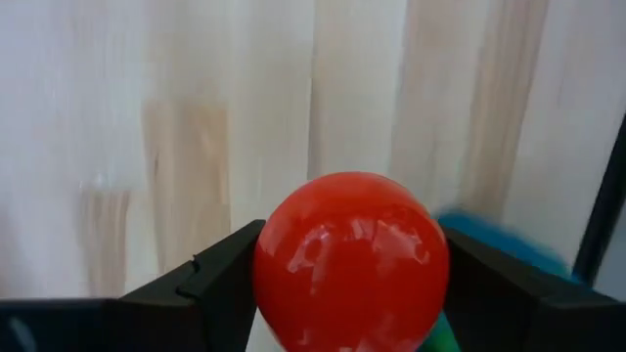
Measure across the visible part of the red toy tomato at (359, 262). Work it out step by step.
Actual span ≈ 4.9 cm
Edge pixels: (254, 262), (447, 262)
Apparent span = 447 − 254 = 193 px
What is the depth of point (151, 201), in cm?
20.3
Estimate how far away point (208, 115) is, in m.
0.193
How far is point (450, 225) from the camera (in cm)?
20.0
